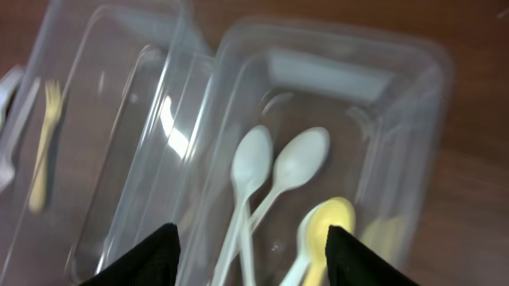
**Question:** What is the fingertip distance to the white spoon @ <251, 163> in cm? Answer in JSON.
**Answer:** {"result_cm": 14.0}

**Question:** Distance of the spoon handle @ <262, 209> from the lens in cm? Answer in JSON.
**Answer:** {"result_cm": 24.1}

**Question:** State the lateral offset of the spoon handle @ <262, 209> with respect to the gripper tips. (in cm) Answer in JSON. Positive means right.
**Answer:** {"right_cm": 0.9}

